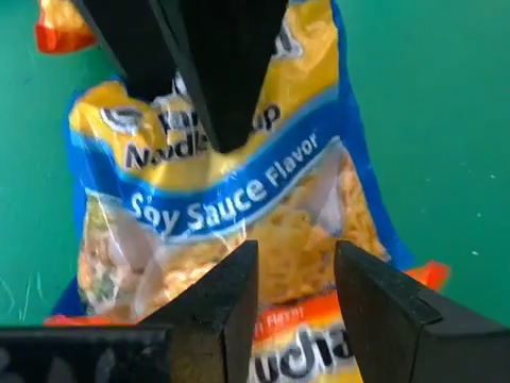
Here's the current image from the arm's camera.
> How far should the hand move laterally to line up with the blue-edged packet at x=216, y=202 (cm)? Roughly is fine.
left 3 centimeters
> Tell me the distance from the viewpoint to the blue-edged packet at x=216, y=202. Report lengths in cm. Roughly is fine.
12 centimeters
